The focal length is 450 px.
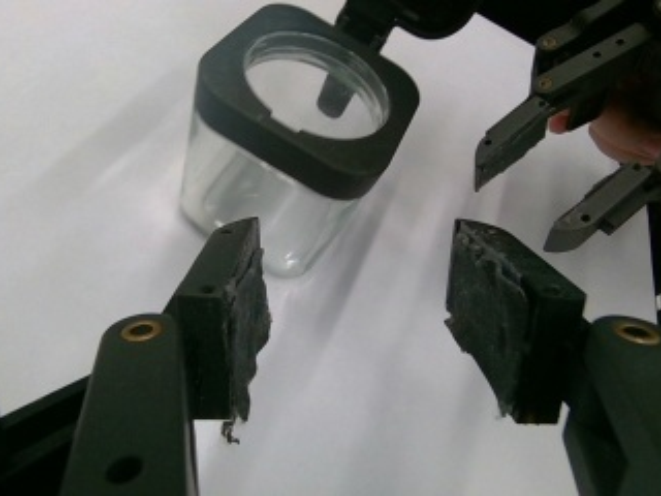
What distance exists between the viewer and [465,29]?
40.7 centimetres

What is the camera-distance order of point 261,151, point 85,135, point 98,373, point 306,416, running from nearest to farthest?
point 98,373
point 261,151
point 306,416
point 85,135

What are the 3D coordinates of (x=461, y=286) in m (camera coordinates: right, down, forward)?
(0.030, 0.009, 0.103)

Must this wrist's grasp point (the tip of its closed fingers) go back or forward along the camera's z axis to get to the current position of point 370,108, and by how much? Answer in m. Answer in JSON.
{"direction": "forward", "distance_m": 0.069}

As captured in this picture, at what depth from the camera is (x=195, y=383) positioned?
75 mm

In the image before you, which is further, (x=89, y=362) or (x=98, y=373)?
(x=89, y=362)

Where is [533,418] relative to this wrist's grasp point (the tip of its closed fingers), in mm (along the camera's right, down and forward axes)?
(31, 28, -31)

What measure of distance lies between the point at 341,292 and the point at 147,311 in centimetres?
8.9

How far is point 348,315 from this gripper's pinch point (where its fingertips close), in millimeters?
107

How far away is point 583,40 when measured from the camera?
0.200m

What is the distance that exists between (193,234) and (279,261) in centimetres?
4.3

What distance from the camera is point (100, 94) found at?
228mm

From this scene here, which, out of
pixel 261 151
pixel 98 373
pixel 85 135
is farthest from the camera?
pixel 85 135

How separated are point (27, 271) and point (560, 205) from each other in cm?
32.2

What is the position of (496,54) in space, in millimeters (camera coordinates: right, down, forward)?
(147, -171, 402)

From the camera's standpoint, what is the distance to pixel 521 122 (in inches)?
7.66

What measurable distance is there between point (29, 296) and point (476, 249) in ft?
0.540

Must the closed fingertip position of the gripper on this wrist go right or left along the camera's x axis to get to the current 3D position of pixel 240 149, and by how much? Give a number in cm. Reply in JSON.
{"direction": "left", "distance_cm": 3.6}

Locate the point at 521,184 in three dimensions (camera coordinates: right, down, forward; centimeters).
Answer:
(13.3, -4.4, 31.7)

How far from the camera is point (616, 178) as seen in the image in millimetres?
182

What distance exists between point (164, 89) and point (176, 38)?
48mm

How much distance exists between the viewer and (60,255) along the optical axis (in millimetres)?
180

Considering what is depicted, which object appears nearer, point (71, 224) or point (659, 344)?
point (659, 344)

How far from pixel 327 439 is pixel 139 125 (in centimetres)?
17.7

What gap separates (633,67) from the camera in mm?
195

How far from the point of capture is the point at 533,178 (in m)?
0.326

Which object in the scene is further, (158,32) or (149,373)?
(158,32)
